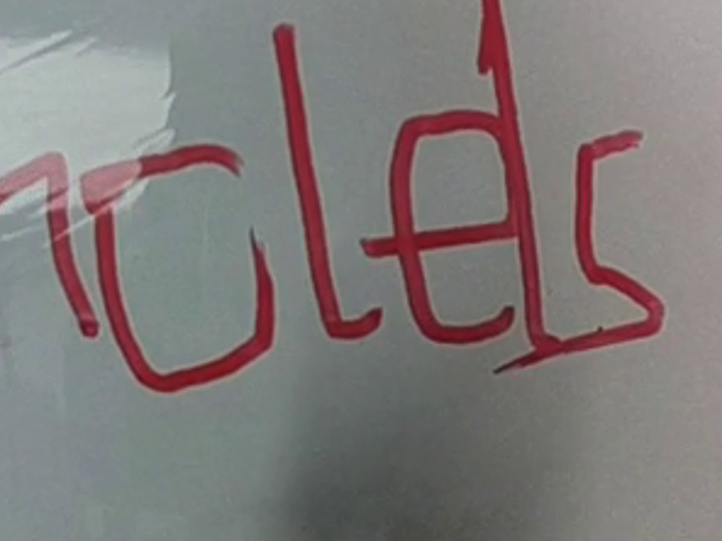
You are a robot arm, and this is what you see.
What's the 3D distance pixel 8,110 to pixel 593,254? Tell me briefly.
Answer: Best guess: 8.9 cm.
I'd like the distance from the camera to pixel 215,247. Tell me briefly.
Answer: Maybe 11.8 cm.
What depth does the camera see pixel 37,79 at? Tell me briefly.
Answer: Roughly 10.9 cm from the viewpoint.
